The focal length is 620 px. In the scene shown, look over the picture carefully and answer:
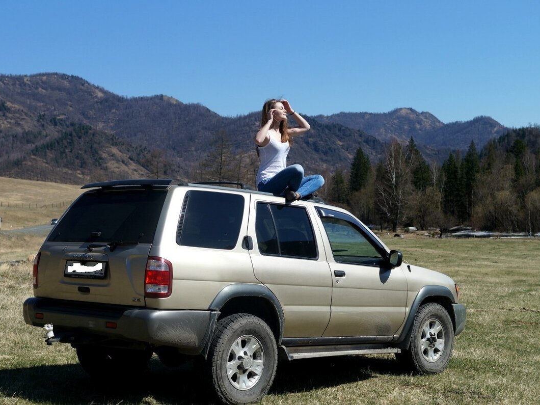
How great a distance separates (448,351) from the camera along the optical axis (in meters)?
7.60

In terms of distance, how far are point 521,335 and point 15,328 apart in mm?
8100

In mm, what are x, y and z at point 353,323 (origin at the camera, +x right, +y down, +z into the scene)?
(884, 1287, 6558)

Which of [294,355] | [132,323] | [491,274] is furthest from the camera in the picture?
[491,274]

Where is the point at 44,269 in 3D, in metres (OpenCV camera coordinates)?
(-2.12, 0.63, 5.77)

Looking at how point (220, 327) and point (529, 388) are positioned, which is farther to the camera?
point (529, 388)

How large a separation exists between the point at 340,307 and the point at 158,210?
7.36 ft

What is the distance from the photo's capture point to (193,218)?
540 cm

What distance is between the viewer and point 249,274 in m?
5.54

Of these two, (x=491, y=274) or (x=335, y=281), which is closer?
(x=335, y=281)

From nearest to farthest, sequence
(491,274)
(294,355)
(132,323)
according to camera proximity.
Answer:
1. (132,323)
2. (294,355)
3. (491,274)

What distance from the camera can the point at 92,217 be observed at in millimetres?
5742

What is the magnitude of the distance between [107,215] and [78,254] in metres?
0.43

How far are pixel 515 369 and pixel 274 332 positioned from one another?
3568 millimetres

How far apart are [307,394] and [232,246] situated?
181 centimetres

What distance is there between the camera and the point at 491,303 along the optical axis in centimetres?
1491

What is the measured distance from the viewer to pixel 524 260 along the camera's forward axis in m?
37.1

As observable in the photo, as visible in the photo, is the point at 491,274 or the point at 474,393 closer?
the point at 474,393

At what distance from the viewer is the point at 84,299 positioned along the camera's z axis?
543cm

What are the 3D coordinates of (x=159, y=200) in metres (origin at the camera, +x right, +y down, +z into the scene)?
(-0.97, -0.02, 5.39)

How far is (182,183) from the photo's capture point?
5.53 metres

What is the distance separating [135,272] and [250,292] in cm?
105

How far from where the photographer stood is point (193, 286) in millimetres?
5116
